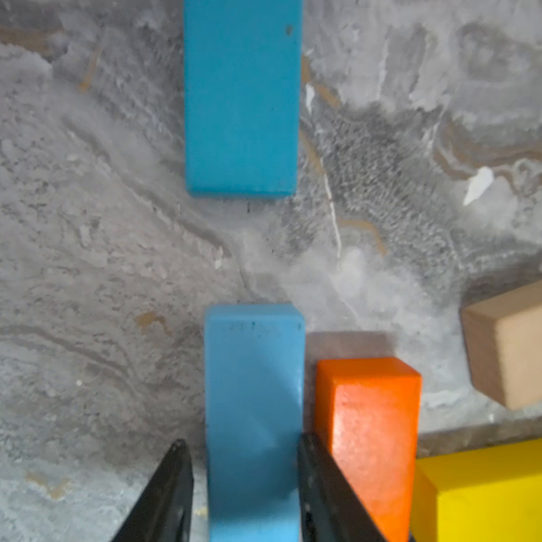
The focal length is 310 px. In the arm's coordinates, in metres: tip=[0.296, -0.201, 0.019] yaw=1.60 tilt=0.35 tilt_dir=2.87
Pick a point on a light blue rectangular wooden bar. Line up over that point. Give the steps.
Light blue rectangular wooden bar: at (253, 397)
Spot straight below the gripper: (244, 448)
Offset right in the picture ≈ 0.002 m
Offset up in the picture ≈ 0.021 m
Picture right, in the arm's axes = (cos(yaw), sin(yaw)) = (cos(1.60), sin(1.60)) = (-0.029, 1.000)
Picture up, in the arm's axes = (-sin(yaw), cos(yaw)) = (-1.000, -0.029)
Move = offset right × picture right + offset up × picture up = 0.002 × (-0.029, 1.000) + 0.021 × (-1.000, -0.029) = (-0.021, 0.001) m
New position = tip + move = (0.296, -0.201) + (-0.021, 0.001) = (0.275, -0.200) m
Length of the move = √((-0.021)² + 0.001²) = 0.021 m
Lined up to begin with (within 0.02 m)? 0.021 ≥ 0.02, so no
